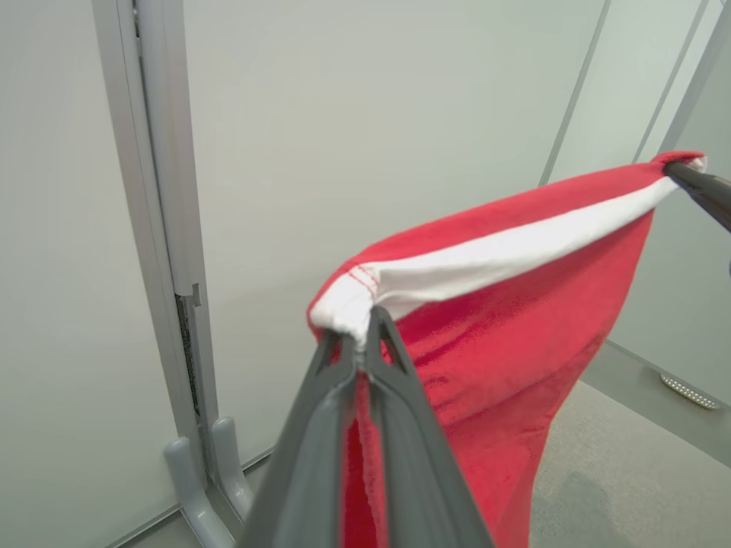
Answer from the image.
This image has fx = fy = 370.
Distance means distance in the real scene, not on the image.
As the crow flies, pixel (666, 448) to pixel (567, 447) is 7 in.
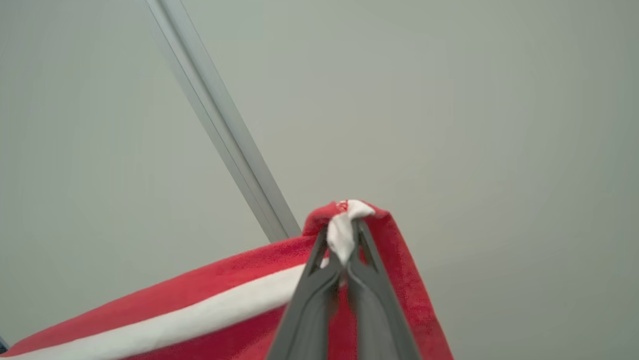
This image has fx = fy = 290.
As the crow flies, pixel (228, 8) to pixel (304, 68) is 5 in.
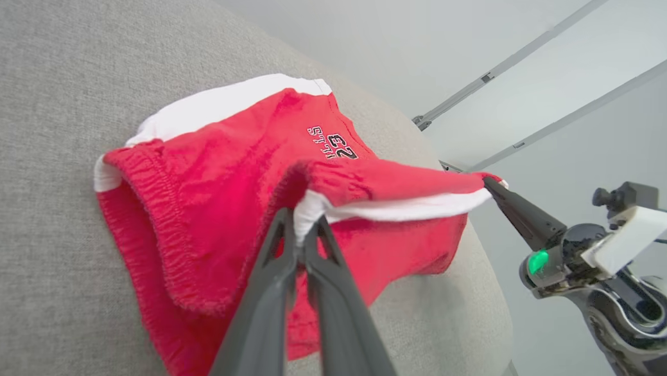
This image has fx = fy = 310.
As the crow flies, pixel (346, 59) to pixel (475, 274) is 27 in.
